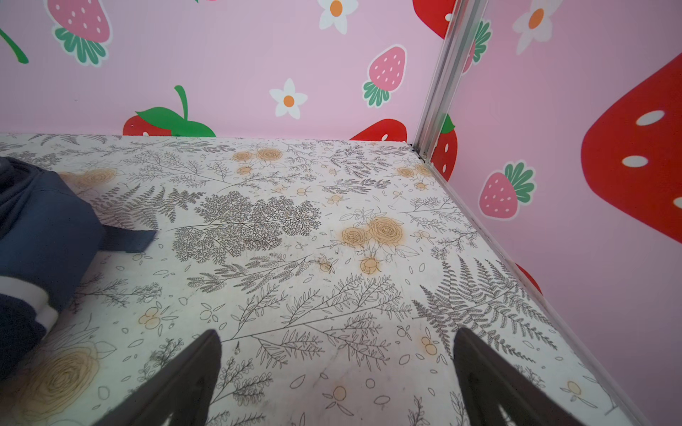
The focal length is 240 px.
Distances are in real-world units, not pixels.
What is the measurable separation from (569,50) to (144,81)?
560 mm

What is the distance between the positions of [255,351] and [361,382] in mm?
79

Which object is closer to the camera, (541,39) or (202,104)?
(541,39)

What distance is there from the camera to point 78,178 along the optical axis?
29.4 centimetres

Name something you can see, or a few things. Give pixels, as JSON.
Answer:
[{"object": "student bag", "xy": [33, 236]}]

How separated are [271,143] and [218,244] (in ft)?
0.720

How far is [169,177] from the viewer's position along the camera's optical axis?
1.030ft

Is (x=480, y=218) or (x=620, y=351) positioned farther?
(x=480, y=218)

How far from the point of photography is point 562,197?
25.9 cm

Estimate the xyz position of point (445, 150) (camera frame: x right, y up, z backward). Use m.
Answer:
(0.209, 0.102, -0.459)

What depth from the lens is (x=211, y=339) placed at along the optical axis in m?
0.089

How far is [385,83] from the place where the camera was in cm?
43.4

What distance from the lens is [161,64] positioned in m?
0.364

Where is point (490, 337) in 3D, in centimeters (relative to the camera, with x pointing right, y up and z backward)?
(12.8, -10.2, -19.9)

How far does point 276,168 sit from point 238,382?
257 millimetres

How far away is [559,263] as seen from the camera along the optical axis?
0.263 metres

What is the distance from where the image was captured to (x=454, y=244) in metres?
0.277

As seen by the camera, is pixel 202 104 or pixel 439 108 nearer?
pixel 202 104
